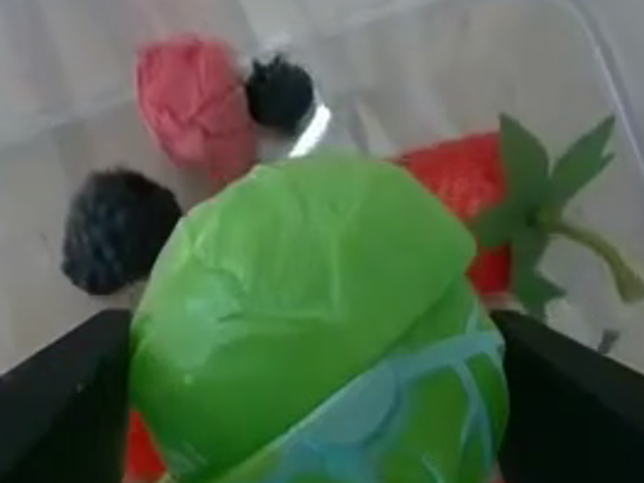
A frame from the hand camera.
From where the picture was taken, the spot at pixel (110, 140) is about 17 cm away.
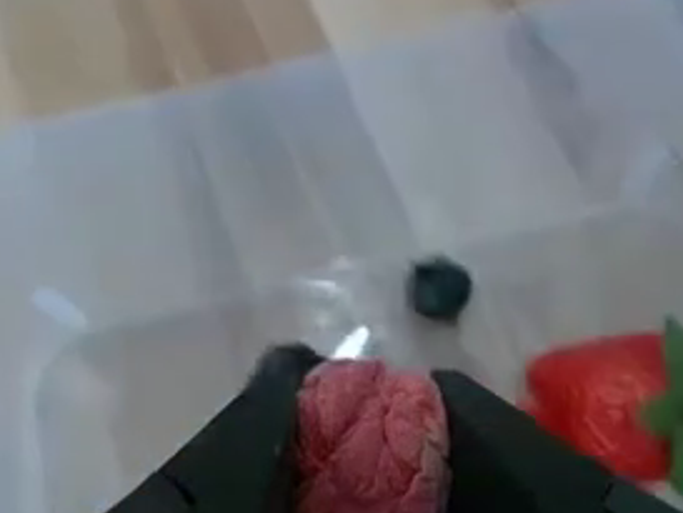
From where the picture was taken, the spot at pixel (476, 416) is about 9 cm away.
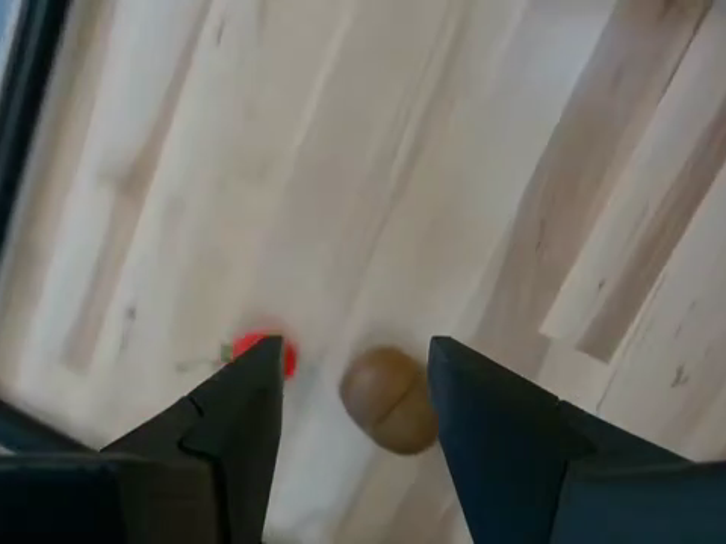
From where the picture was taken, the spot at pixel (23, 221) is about 33 cm away.
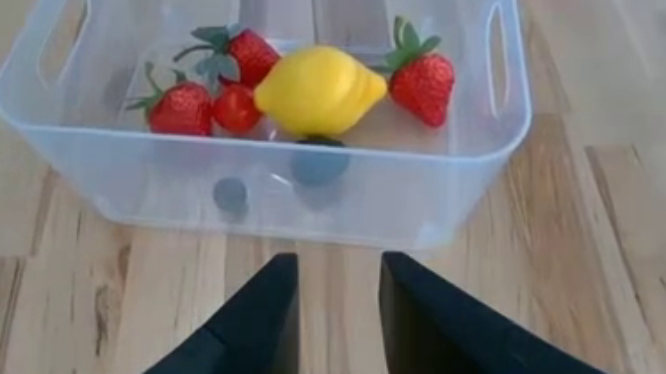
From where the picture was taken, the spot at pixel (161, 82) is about 32 cm away.
